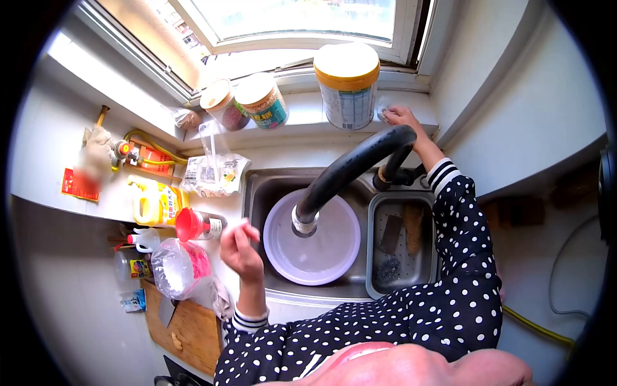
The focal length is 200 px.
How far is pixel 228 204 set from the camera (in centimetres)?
60.8

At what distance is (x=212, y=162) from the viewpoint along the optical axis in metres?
0.53

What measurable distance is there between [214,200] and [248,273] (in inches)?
16.79

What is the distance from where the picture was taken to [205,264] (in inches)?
19.87

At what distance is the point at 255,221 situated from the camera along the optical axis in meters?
0.65

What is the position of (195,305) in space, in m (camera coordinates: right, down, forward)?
(-0.412, 0.382, 0.525)

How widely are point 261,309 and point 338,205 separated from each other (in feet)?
1.45

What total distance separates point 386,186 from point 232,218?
0.48 m

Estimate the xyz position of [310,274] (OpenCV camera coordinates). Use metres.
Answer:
(-0.007, 0.276, 0.664)

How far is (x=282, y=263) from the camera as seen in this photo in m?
0.68

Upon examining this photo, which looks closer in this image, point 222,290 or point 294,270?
point 222,290

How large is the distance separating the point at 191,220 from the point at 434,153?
1.899ft

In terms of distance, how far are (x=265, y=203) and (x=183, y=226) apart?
294mm

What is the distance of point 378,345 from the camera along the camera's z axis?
8.5 centimetres

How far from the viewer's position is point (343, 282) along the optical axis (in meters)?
0.69

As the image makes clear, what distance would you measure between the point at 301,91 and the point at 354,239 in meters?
0.50

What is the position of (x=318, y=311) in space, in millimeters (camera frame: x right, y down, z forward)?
(16, 326, 492)

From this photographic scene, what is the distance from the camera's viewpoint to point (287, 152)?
629mm

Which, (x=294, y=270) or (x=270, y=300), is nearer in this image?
(x=270, y=300)

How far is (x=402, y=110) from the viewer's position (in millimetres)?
410
